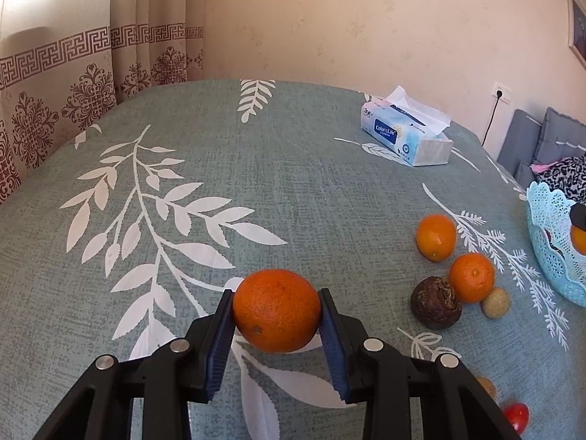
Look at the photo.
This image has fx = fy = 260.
Not the length, the width: how wide is the orange located at 275,304? Answer: 0.036 m
Which is nearer in depth, the orange located at 275,304 or the dark fruit located at 434,304? Answer: the orange
What's the z-distance of the tissue box located at 387,121 from the camera? Answer: 0.315 m
